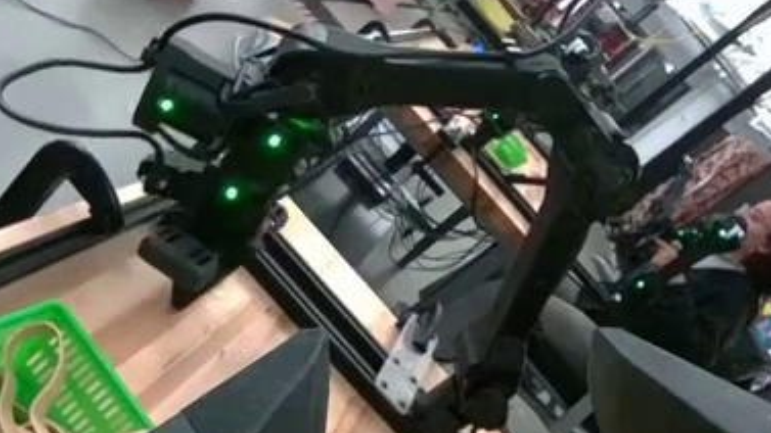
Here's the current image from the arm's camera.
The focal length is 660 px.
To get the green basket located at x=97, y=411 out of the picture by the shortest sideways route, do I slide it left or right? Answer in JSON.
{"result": "left"}
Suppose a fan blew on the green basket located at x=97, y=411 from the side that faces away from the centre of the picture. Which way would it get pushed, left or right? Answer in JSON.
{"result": "right"}
